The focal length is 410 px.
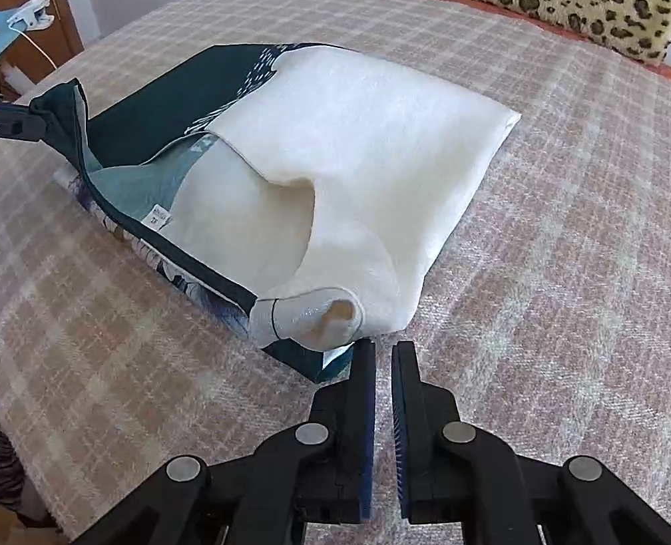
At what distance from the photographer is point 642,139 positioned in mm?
201

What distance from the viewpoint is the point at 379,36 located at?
0.958 feet

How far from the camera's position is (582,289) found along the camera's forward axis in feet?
0.439

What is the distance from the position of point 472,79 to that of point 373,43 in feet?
0.298

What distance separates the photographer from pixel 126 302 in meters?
0.175

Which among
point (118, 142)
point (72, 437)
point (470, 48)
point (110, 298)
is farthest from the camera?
point (470, 48)

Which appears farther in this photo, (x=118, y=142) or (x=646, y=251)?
(x=118, y=142)

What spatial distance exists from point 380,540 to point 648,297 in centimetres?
13.7

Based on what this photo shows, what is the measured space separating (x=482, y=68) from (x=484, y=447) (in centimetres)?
26.7

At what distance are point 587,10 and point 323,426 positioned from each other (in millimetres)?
495

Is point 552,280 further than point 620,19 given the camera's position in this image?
No

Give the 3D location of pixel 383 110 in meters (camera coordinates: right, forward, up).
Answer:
(0.023, 0.191, 0.081)

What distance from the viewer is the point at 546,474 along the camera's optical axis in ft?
0.208

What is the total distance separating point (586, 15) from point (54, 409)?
56.4 centimetres

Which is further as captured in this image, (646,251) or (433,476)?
(646,251)

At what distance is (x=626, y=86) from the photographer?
0.252 meters

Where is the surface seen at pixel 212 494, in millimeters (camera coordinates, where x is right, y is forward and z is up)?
(-23, 65, -41)

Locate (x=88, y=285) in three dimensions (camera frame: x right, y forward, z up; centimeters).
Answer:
(-12.7, 18.1, -0.7)

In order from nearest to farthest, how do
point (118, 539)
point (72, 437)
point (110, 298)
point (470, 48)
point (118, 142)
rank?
point (118, 539) → point (72, 437) → point (110, 298) → point (118, 142) → point (470, 48)

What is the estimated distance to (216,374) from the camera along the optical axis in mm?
154

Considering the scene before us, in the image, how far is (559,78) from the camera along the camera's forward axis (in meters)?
0.249

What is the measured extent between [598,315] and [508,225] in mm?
53

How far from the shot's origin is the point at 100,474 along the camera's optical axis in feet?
0.415
